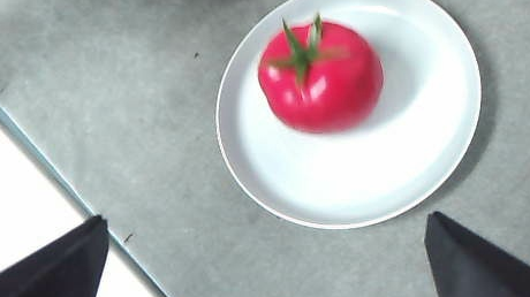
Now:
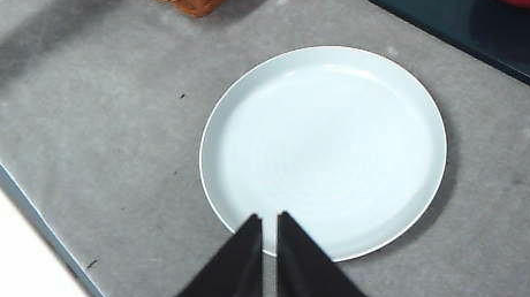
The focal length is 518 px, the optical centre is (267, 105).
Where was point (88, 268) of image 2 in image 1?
[125, 242]
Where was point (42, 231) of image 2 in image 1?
[79, 208]
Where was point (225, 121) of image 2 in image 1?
[240, 80]
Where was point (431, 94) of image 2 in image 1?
[462, 26]
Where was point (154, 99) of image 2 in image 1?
[169, 62]
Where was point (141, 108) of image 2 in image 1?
[156, 73]
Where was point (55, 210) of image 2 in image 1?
[89, 186]
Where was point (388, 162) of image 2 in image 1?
[418, 109]
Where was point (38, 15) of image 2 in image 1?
out of view
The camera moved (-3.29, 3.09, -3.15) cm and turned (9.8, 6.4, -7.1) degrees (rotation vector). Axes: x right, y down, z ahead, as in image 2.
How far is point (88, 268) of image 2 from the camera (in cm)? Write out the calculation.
Same point in image 1: (125, 242)
Lens distortion: small
Corrected for the turn = (125, 242) rotated by (-9.8, -6.4, 7.1) degrees = (26, 325)
Disparity in x = 26 - 88 = -62 px
Pixels from centre = 26 - 267 = -241 px
Depth = (focal length · move right - pixels from centre · move ahead) / disparity = (518 · (-3.29) - (-241) · (-3.15)) / (-62) = (-1704.22 - 759.15) / (-62) = -2463.37 / (-62) = 39.7 cm
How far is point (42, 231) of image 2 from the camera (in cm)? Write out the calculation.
Same point in image 1: (79, 208)
Lens distortion: small
Corrected for the turn = (79, 208) rotated by (-9.8, -6.4, 7.1) degrees = (-19, 281)
Disparity in x = -19 - 42 = -61 px
Pixels from centre = -19 - 267 = -286 px
Depth = (focal length · move right - pixels from centre · move ahead) / disparity = (518 · (-3.29) - (-286) · (-3.15)) / (-61) = (-1704.22 - 900.9) / (-61) = -2605.12 / (-61) = 42.7 cm
